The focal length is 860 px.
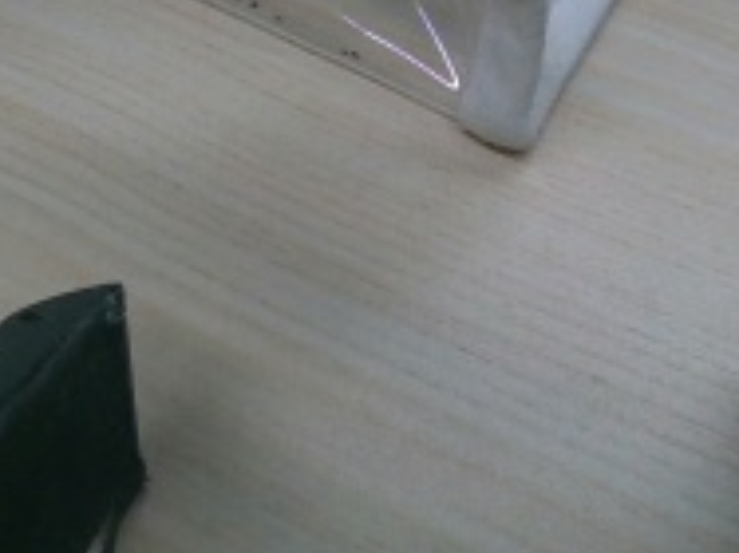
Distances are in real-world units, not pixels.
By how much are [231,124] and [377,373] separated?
0.045m

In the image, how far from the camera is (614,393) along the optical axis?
105 mm

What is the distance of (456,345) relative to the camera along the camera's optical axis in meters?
0.110

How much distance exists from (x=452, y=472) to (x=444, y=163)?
0.145 feet

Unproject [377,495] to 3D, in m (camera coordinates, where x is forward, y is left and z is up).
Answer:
(0.101, -0.001, -0.026)

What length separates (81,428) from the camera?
7.6 cm

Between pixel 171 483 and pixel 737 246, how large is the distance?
0.079 m

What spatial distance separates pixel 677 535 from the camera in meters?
0.097

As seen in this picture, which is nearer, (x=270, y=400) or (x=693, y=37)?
(x=270, y=400)

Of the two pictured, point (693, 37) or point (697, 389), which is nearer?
point (697, 389)

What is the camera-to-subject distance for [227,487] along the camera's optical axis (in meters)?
0.103

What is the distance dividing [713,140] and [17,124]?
10.2cm

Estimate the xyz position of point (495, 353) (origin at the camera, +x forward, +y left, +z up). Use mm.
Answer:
(109, -16, -10)

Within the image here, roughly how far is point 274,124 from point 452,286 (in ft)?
0.121

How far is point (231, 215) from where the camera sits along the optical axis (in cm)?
12.0

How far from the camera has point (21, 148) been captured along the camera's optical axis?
0.417 feet

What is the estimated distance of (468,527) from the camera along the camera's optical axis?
99 mm

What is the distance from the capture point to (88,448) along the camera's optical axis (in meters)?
0.078

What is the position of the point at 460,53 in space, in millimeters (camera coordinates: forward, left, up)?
(132, -14, 34)

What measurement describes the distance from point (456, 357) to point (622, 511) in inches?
1.06
